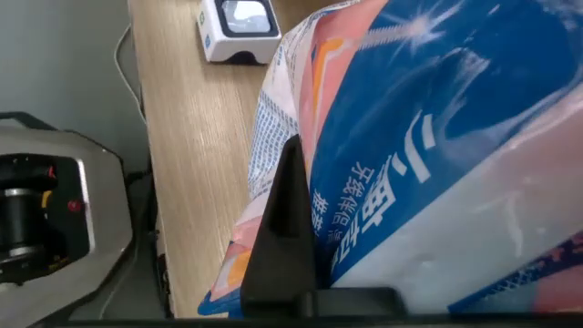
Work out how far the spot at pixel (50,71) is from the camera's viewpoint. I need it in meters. The camera is 1.045 m from the spot at pixel (50,71).
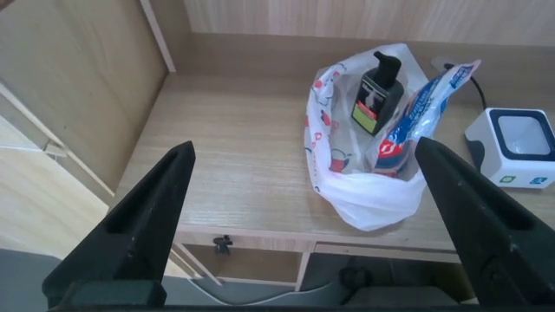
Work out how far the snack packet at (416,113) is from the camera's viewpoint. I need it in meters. The camera is 0.361 m from the snack packet at (416,113).
